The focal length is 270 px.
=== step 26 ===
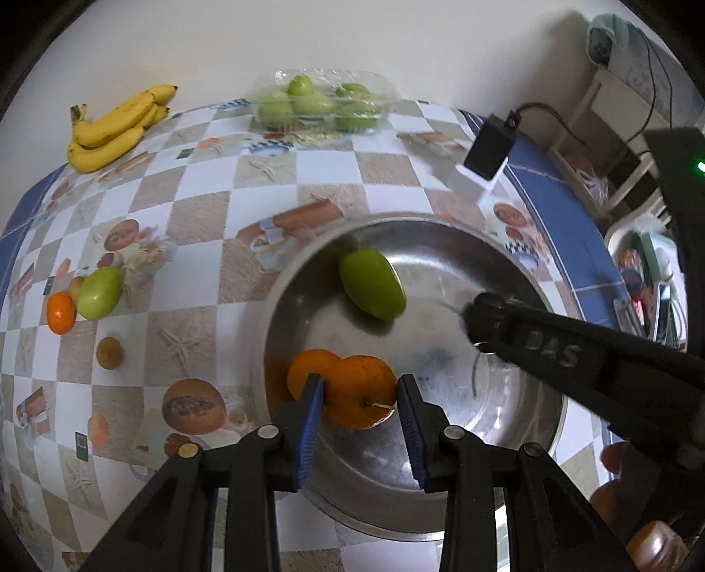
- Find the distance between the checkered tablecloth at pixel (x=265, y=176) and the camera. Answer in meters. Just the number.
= 0.241
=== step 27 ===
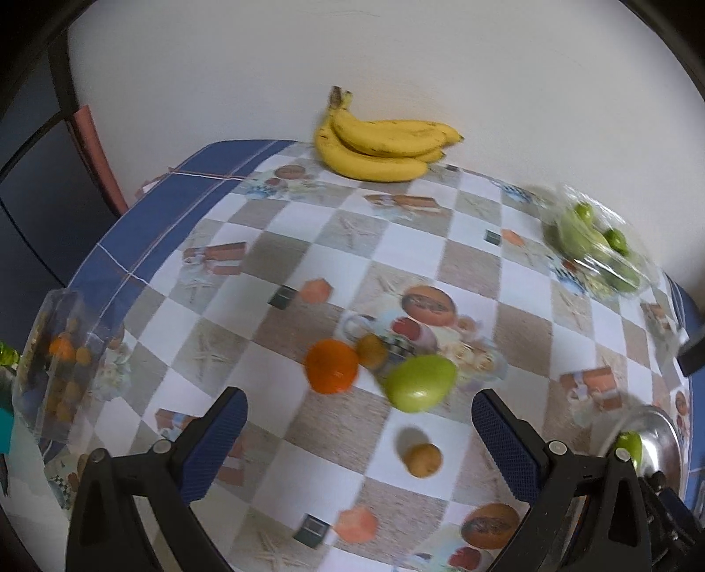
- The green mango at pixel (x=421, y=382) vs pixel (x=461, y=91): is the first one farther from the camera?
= no
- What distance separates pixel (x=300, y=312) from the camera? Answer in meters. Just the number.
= 0.240
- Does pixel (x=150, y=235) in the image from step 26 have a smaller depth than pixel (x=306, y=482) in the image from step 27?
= no
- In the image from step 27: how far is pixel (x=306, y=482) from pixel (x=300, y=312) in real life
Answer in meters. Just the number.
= 0.145
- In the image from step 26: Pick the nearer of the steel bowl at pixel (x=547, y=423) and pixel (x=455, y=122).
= steel bowl at pixel (x=547, y=423)
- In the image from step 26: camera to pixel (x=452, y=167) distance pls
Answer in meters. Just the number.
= 0.295
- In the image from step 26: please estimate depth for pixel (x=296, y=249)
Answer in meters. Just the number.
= 0.214
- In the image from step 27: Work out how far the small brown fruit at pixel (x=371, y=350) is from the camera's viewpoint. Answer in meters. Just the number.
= 0.198
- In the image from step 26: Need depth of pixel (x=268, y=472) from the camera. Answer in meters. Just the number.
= 0.064
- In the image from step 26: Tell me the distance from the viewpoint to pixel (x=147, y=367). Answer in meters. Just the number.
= 0.158
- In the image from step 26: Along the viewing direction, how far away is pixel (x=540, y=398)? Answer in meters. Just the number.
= 0.178
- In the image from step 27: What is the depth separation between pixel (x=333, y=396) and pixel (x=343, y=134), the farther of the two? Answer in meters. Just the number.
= 0.118
